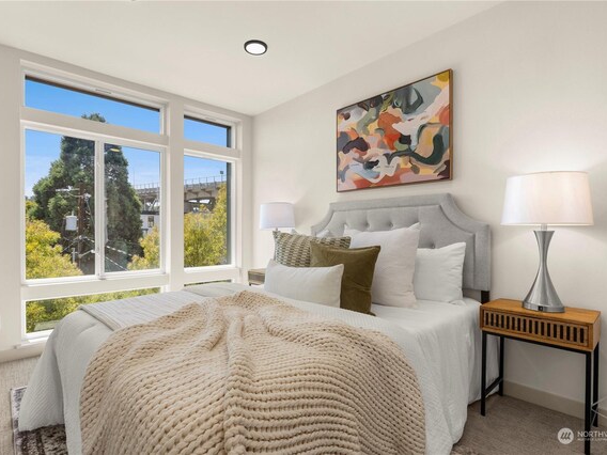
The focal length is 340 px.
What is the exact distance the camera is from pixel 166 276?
3.77 meters

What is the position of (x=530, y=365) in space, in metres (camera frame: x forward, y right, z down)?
(2.19, 1.42, 0.86)

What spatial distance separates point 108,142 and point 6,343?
2006 millimetres

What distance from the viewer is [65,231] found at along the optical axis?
10.6 ft

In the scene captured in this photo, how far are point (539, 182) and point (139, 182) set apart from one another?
139 inches

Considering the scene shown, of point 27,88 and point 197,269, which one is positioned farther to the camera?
point 197,269

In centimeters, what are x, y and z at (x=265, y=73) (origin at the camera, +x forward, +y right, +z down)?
(328, -37, -147)

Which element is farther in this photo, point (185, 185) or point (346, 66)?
point (185, 185)

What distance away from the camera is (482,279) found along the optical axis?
233 cm

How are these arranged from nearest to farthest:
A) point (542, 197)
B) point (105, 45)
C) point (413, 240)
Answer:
point (542, 197) → point (413, 240) → point (105, 45)

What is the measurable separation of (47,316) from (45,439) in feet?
5.86

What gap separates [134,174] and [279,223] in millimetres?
1649

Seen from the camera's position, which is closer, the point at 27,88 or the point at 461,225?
the point at 461,225

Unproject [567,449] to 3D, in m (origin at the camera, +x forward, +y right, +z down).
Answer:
(1.72, 1.29, 1.08)

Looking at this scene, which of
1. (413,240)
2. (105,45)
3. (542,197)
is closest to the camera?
(542,197)

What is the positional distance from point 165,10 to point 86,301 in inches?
107

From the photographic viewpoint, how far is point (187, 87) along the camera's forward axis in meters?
3.57

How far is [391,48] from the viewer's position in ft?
9.37

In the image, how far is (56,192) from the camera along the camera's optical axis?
3179 millimetres

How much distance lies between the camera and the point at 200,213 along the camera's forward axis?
13.7 ft

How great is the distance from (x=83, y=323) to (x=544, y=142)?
276 cm

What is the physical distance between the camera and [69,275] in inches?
127

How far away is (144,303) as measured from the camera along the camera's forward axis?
1.95 m
